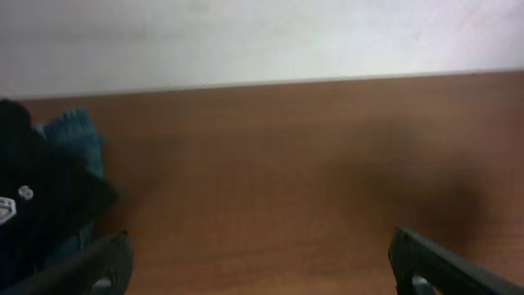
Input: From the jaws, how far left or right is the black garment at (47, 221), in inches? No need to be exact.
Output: About 9 inches left.
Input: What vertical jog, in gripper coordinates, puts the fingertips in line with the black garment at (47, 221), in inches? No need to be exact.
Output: You'd move 5 inches down.
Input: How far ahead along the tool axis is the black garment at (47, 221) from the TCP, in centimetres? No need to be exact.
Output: 14 centimetres ahead.
